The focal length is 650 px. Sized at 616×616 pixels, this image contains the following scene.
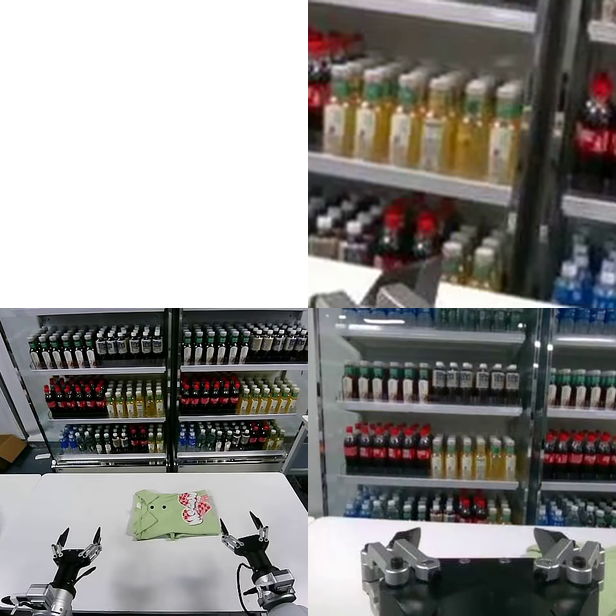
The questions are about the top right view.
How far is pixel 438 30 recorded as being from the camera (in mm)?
1631

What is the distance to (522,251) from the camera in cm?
126.7

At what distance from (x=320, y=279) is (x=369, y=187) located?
1.05 meters

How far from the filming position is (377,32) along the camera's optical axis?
65.95 inches

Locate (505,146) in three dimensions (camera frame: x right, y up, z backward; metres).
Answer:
(0.093, 0.017, -1.338)

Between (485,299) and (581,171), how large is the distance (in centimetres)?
74.9

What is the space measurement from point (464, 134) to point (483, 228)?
0.27 metres

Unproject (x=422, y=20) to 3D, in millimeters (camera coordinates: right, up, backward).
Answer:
(-92, 332, -1634)

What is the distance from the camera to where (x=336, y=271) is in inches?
24.83

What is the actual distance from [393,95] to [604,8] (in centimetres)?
49.0

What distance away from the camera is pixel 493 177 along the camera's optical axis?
4.413 ft

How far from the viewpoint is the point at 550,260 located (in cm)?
128.2

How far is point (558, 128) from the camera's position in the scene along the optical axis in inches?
47.68

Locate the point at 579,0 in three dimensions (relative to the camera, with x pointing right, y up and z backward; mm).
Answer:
(219, 283, -1173)

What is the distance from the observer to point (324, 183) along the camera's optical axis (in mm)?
1682

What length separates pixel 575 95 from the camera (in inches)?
49.96
